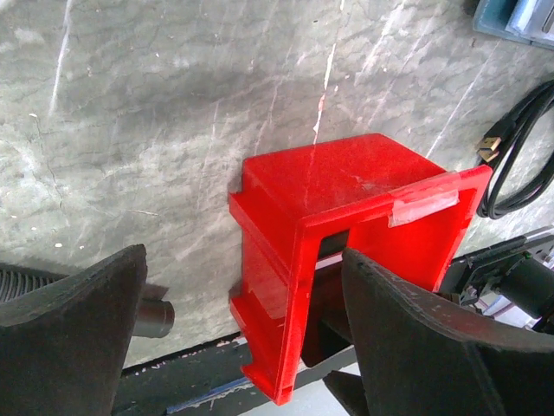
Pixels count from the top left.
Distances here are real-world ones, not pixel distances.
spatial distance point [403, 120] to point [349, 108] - 0.053 m.
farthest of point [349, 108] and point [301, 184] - Point [349, 108].
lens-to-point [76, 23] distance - 0.141 m.
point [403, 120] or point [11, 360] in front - Point [11, 360].
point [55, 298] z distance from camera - 0.088 m.
